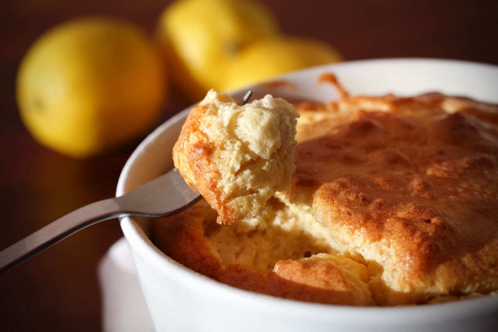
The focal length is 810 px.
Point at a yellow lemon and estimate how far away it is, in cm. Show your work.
Location: (90, 85)
Endpoints: (20, 114), (160, 57)
Span in the image = sqrt((160 - 20)^2 + (114 - 57)^2) = 151 px
Physical span ≈ 6.9 cm
Distance from the camera = focal length * physical span / span in the image = 810 * 6.9 / 151 = 37.0 cm
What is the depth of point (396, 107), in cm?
29.7
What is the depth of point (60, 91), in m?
0.362
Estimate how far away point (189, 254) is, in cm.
24.0
